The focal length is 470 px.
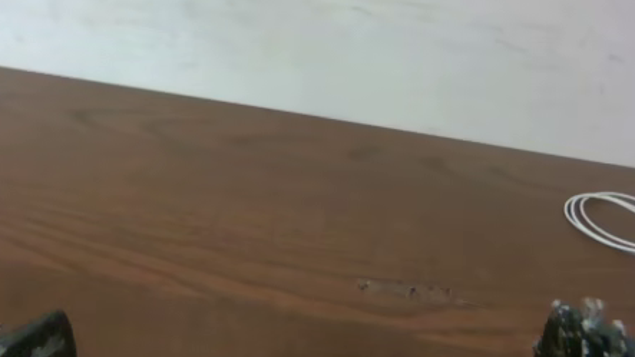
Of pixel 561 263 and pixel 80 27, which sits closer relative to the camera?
pixel 561 263

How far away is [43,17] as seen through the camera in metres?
0.59

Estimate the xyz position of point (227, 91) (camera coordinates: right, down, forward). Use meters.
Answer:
(-0.121, -0.116, 0.619)

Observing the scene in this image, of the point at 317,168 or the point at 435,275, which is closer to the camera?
the point at 435,275

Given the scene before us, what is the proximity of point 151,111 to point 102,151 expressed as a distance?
0.11m

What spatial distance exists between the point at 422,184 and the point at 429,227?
0.08m

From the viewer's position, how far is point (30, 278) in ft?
1.03

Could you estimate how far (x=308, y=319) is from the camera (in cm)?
31.9

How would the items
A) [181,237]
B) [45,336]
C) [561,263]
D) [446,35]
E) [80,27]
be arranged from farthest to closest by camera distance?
[80,27] → [446,35] → [561,263] → [181,237] → [45,336]

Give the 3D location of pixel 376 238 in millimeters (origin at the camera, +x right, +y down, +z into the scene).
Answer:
(51, 53, 409)

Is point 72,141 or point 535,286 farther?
point 72,141

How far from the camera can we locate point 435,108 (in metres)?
0.60

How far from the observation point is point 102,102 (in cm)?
57.6

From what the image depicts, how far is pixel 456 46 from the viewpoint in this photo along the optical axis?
565 millimetres

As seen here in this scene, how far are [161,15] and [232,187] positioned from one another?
27.4cm

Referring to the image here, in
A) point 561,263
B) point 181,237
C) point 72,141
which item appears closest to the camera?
point 181,237

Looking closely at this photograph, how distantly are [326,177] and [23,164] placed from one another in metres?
0.30

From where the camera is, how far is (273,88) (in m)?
0.61

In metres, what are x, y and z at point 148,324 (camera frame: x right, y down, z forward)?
(-0.110, 0.095, 0.296)

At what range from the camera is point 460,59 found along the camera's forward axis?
57.1 centimetres

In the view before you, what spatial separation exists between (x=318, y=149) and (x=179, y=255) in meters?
0.23

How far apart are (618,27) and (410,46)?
0.753 ft

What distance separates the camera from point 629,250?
439mm
